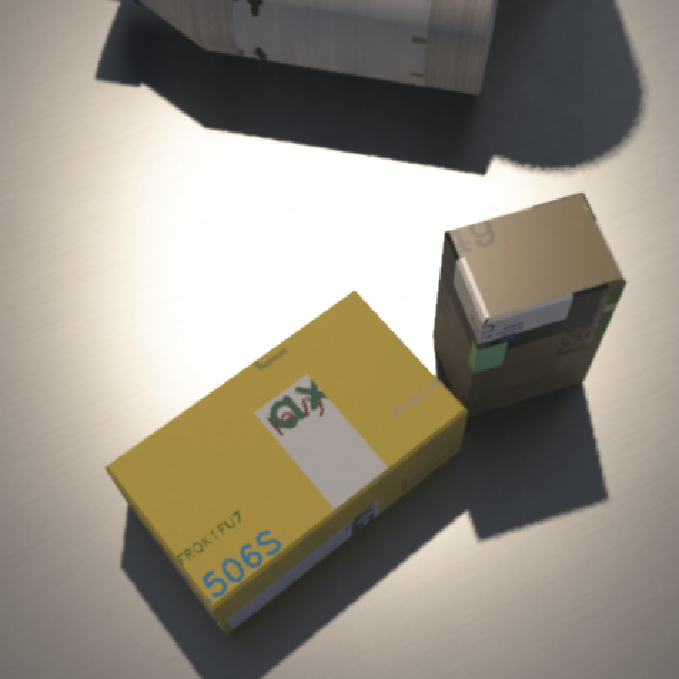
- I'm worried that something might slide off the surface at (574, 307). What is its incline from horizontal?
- 90 deg.
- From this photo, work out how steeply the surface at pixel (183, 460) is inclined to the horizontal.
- 0 deg.
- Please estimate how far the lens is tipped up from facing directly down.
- 26 deg.
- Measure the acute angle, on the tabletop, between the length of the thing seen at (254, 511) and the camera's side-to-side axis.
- 39 deg.
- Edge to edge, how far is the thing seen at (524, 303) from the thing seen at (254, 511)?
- 0.6 cm.
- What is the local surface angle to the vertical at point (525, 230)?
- 90 deg.
